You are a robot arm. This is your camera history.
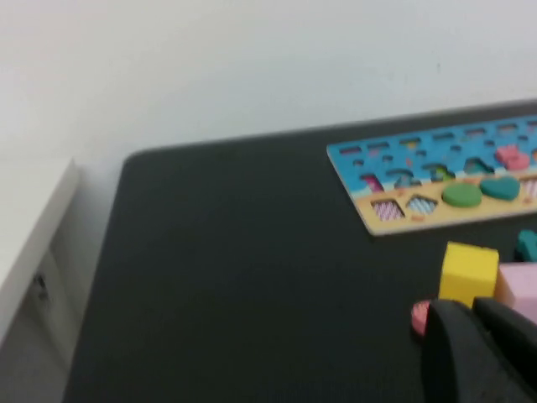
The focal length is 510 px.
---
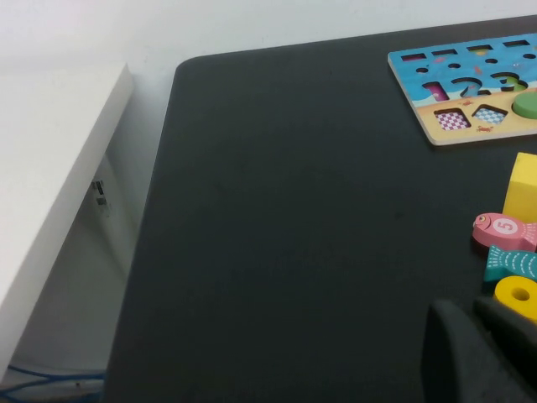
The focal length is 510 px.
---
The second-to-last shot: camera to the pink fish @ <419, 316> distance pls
37.7 cm, roughly.

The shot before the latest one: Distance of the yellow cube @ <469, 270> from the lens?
Around 37.5 cm.

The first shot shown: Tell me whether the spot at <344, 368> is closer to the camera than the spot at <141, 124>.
yes

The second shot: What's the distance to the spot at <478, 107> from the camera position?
That's 50.0 cm.

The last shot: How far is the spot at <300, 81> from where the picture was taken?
Maybe 58.9 cm.

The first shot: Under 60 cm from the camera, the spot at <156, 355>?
yes

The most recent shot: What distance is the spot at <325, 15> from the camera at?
The spot at <325, 15> sits about 65.0 cm away.

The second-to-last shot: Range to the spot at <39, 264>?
That's 50.9 cm.

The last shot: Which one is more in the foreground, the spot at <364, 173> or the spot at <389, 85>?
It looks like the spot at <364, 173> is nearer.

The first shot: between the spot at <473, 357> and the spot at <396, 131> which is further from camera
The spot at <396, 131> is more distant.

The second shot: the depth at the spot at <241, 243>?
Close to 39.4 cm.

